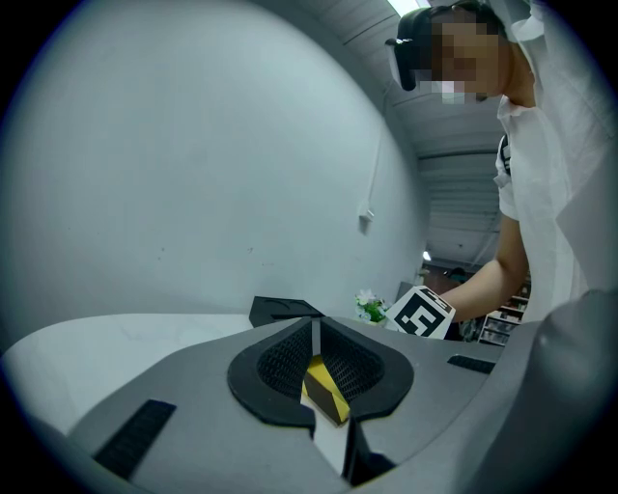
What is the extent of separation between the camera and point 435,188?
5.906ft

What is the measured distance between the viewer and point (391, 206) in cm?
101.0

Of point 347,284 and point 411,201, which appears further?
point 411,201

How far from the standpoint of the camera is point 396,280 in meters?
1.285

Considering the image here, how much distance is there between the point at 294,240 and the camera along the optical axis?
1.745 ft

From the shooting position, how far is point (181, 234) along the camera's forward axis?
12.00 inches

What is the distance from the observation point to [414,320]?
0.161 metres

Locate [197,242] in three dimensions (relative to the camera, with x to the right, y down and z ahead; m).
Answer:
(-0.312, -0.010, 0.335)

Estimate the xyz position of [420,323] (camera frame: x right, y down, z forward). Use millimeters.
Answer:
(142, 103, 155)

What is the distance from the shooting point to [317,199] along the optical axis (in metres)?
0.570

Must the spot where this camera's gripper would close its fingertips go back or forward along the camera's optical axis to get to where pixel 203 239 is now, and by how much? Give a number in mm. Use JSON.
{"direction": "forward", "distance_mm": 234}

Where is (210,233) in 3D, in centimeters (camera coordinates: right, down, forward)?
(-28.1, -3.4, 35.5)

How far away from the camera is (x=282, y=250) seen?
0.504 meters

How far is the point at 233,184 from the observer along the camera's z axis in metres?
0.373

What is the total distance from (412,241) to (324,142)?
58.71 inches

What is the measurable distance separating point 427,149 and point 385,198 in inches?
47.68

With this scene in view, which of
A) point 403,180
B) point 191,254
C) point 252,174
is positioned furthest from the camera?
point 403,180

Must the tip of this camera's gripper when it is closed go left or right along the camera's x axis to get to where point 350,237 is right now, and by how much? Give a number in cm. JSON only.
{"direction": "right", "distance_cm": 18.0}

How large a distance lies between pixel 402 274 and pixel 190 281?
1667 mm

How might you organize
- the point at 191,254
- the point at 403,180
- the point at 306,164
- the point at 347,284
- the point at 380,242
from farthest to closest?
the point at 403,180 → the point at 380,242 → the point at 347,284 → the point at 306,164 → the point at 191,254

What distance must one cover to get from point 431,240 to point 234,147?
477.4cm

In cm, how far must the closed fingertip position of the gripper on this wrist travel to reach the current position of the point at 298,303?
41.5

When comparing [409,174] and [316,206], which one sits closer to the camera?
[316,206]

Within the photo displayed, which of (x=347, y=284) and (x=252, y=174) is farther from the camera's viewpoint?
(x=347, y=284)

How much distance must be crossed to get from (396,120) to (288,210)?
1.473m

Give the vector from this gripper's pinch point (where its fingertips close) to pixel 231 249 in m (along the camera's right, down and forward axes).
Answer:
(-0.248, -0.044, 0.286)

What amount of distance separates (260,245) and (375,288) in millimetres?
892
